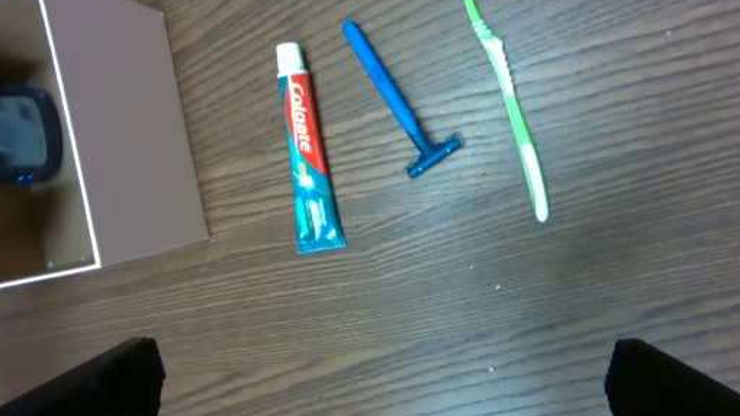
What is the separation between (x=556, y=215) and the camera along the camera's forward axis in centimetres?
29.5

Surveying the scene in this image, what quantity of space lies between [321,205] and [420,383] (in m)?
0.144

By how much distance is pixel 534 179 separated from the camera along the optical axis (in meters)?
0.290

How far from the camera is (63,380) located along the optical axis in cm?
7.4

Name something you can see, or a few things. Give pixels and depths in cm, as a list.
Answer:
- container (135, 125): 32.4 cm
- table (382, 357): 34.3 cm

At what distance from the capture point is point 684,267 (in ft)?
0.902

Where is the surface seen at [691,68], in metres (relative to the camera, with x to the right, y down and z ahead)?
(0.185, -0.080, 0.263)

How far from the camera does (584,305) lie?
29.5 cm

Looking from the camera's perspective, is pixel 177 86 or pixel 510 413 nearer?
pixel 510 413

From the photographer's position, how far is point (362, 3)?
0.321m

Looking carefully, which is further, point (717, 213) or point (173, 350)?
point (173, 350)

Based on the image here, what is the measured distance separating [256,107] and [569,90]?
22.0 centimetres

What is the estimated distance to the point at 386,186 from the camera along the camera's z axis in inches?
12.93

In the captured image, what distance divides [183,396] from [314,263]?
0.175 m

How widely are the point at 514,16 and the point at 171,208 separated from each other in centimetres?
26.9

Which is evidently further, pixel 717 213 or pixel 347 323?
pixel 347 323

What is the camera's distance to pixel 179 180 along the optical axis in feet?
1.172

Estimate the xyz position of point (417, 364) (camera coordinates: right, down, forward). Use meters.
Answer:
(0.034, 0.110, 0.335)
